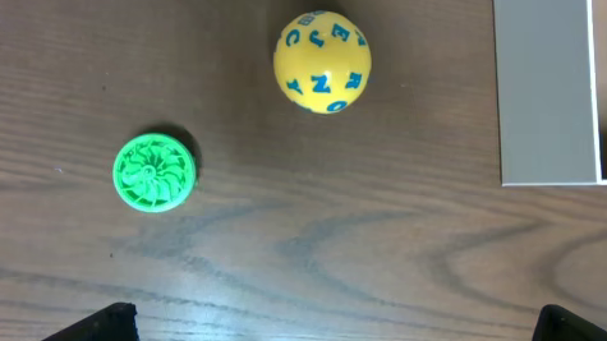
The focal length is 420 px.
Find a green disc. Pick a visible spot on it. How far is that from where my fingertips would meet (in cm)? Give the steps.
Where the fingertips would meet: at (326, 328), depth ≈ 9.5 cm
Green disc: at (155, 166), depth ≈ 26.9 cm
Forward = object depth − fingertip depth = 26.9 − 9.5 = 17.4 cm
Right of the fingertips ≈ -11.3 cm
Down from the fingertips ≈ -4.3 cm
Straight-line distance = √(forward² + right² + down²) = √(17.4² + (-11.3)² + (-4.3)²) = 21.2 cm
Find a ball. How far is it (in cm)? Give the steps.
Position in the image: (322, 59)
Edges: (303, 107), (342, 15)
Size in pixels = √((342 − 303)² + (107 − 15)²) = 100 px
Physical size ≈ 6.2 cm
Distance from the camera = focal length × physical size ÷ size in pixels = 420 × 6.2 ÷ 100 = 26.0 cm
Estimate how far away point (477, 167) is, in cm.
33.6
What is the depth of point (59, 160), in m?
0.283
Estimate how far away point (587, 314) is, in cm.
35.0
